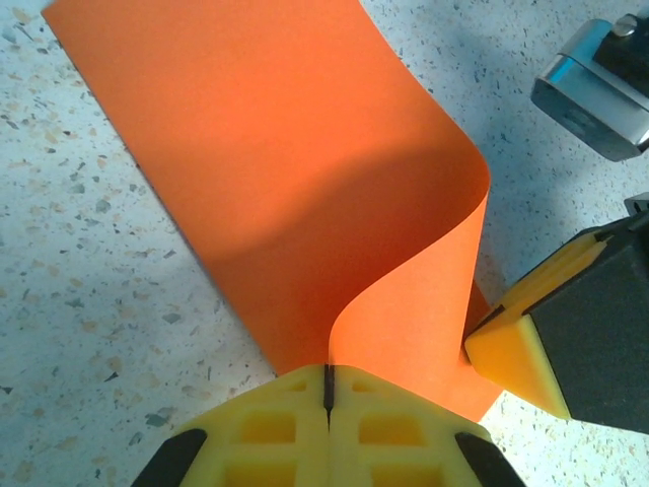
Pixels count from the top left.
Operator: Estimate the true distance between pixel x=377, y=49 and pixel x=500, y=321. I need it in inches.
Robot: It comes to 4.6 inches.
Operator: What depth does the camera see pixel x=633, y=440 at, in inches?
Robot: Roughly 8.3 inches.
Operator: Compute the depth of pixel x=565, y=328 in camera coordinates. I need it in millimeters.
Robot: I'd estimate 119 millimeters.
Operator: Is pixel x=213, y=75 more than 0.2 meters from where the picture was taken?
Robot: no
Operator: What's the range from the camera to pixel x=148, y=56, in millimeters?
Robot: Estimated at 115 millimeters.
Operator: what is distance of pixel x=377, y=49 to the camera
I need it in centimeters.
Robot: The depth is 16.0 centimeters.
